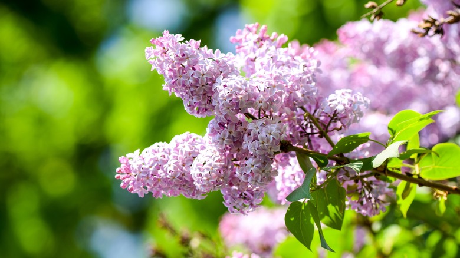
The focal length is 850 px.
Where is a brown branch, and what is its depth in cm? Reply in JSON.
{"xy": [318, 126], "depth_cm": 82.9}
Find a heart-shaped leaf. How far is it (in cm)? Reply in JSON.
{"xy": [300, 222], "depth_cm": 79.5}
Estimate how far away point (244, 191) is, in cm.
80.5
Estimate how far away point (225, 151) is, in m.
0.788
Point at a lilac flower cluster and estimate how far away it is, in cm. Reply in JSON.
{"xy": [237, 117], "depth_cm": 78.3}
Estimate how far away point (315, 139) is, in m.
0.847
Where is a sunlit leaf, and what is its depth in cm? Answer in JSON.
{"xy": [330, 204], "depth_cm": 82.2}
